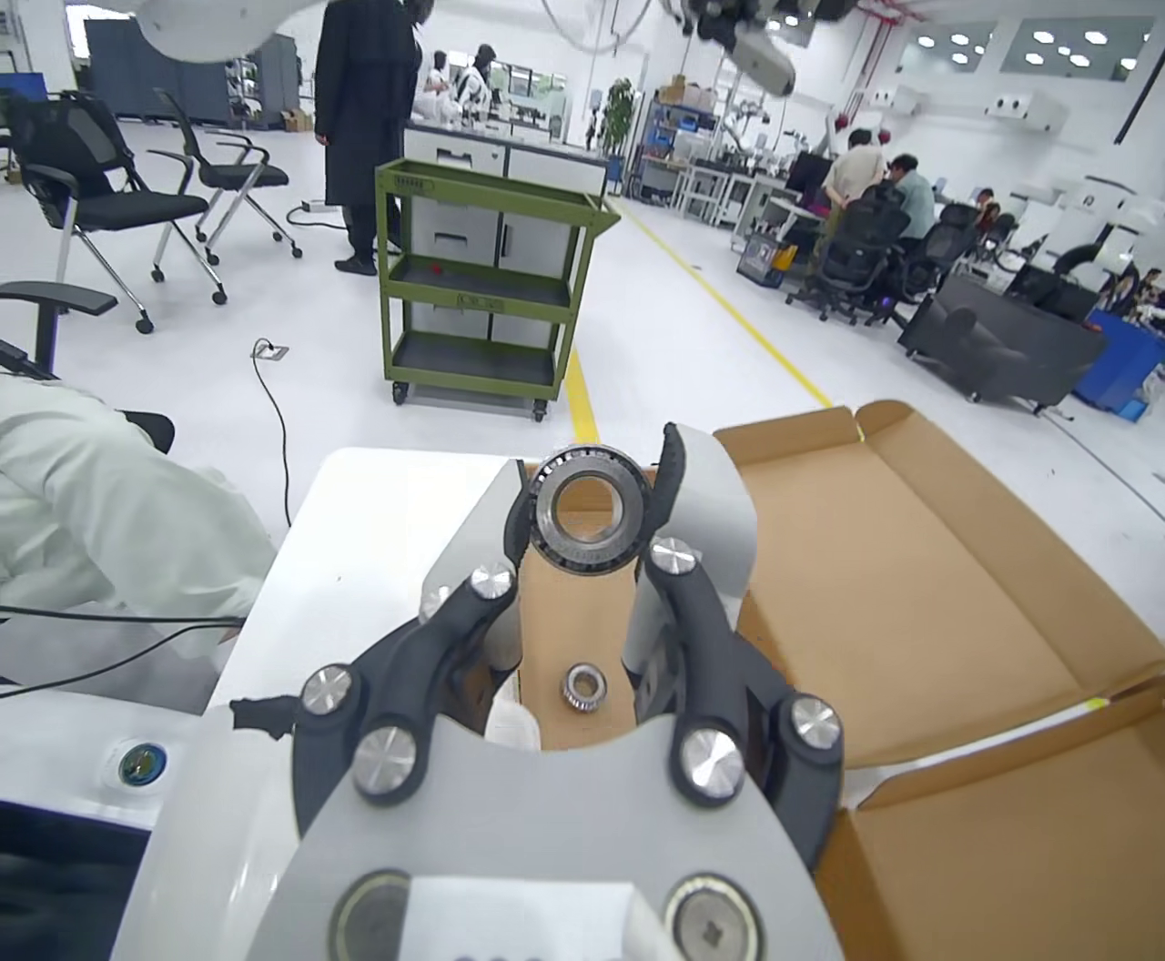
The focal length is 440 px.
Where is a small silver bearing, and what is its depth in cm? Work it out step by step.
Pixel: (584, 689)
Endpoints: (577, 710), (592, 665)
Apparent size = sqrt((592 - 577)^2 + (710 - 665)^2) = 47 px
Real size ≈ 3.6 cm
Depth = focal length * real size / apparent size = 440 * 3.6 / 47 = 33.7 cm
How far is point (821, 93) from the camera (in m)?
4.865
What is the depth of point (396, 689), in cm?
6.6
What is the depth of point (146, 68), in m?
3.685
